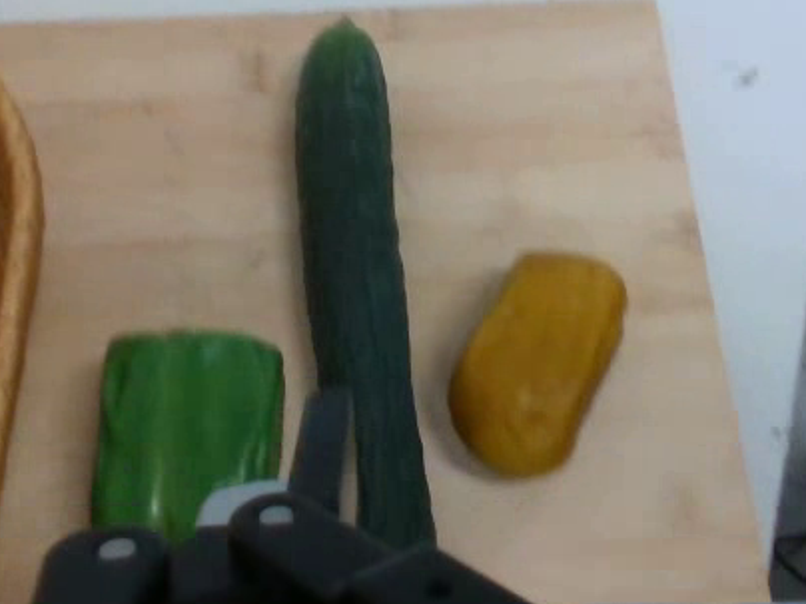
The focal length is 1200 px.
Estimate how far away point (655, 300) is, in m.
0.508
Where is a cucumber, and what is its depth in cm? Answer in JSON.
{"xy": [354, 278], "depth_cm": 46.6}
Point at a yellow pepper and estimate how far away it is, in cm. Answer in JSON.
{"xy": [531, 367], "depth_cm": 44.1}
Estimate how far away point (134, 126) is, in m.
0.536
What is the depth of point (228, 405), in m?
0.419
